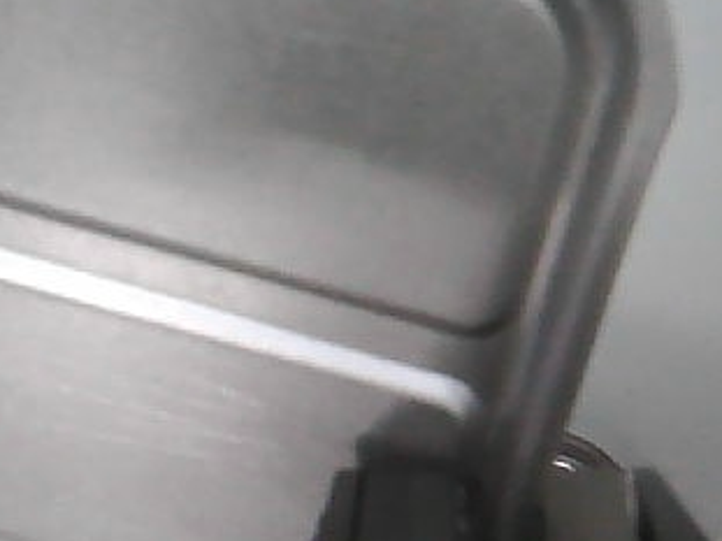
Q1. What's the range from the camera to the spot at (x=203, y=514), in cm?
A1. 13.9 cm

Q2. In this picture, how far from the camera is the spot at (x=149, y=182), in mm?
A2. 117 mm

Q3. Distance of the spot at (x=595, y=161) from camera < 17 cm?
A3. yes

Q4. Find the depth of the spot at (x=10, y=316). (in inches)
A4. 5.2 in

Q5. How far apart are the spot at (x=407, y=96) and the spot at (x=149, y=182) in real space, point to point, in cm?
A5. 2.9 cm

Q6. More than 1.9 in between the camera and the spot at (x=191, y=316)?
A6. yes

